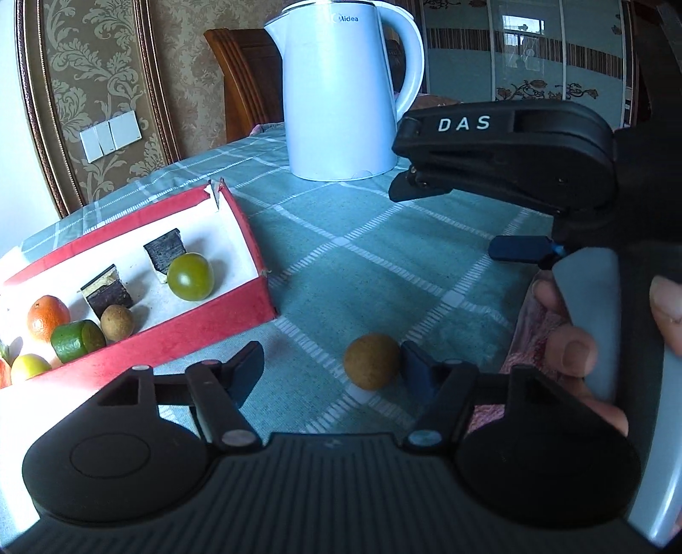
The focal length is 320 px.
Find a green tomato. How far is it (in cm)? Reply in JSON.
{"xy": [190, 272], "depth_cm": 19.8}
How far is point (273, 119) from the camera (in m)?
1.018
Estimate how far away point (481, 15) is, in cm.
215.2
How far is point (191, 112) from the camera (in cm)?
88.5
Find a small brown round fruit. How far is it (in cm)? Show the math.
Location: (373, 356)
Edge pixels: (371, 333), (371, 390)
Size in pixels = 390 - 333 = 57 px
True size ≈ 2.8 cm
Distance from the camera = focal length · true size / size in pixels = 320 · 2.8 / 57 = 15.7 cm
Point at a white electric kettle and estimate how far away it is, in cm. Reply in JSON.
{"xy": [342, 108], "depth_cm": 33.2}
